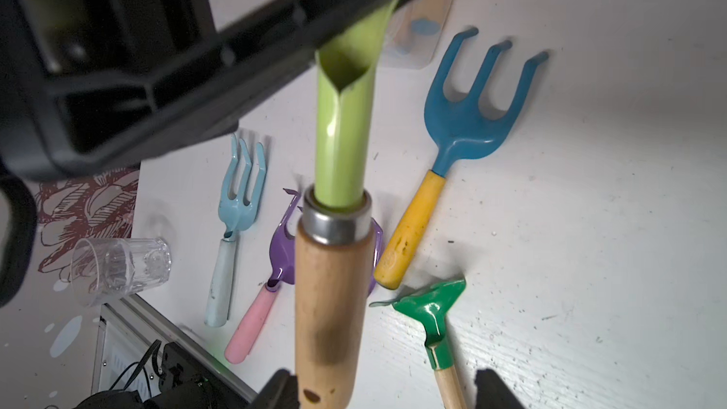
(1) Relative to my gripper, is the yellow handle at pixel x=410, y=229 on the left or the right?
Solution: Right
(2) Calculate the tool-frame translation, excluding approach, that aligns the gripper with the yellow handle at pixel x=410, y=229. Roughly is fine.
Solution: Right 25 millimetres, down 53 millimetres
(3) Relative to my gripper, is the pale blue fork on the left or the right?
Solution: Left
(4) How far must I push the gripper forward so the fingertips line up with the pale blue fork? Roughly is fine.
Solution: 283 millimetres
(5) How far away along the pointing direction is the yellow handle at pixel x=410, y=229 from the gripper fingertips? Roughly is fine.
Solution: 170 millimetres
